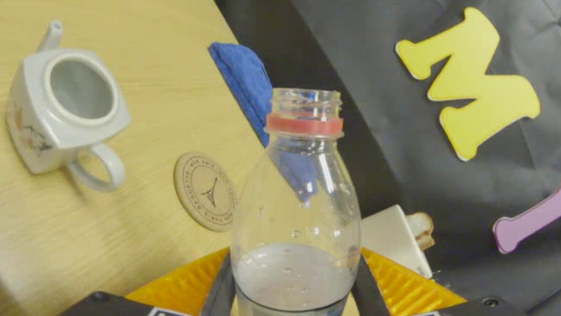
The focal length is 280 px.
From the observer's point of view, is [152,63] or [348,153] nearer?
[152,63]

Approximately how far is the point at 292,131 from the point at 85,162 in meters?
0.154

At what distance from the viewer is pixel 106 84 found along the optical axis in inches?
5.14

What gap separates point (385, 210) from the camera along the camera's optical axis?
583mm

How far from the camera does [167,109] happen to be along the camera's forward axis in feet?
0.905

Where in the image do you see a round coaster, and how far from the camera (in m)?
(204, 190), 0.248 m

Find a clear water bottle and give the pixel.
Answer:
(297, 192)

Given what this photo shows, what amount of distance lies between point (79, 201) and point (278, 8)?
2.347 ft

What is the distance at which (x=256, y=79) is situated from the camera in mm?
442

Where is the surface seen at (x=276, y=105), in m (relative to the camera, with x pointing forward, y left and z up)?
(0.106, 0.002, 0.023)

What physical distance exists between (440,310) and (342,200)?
6.2cm

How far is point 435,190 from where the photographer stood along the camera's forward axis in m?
0.591

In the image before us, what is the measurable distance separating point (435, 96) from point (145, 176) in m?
0.636

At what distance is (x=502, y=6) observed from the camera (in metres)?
0.490

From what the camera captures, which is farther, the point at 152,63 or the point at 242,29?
the point at 242,29

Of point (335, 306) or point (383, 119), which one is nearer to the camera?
point (335, 306)

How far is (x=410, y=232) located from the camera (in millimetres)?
475

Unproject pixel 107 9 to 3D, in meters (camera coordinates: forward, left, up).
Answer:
(0.274, 0.247, 0.220)

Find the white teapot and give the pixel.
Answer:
(64, 110)

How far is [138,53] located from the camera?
0.961ft
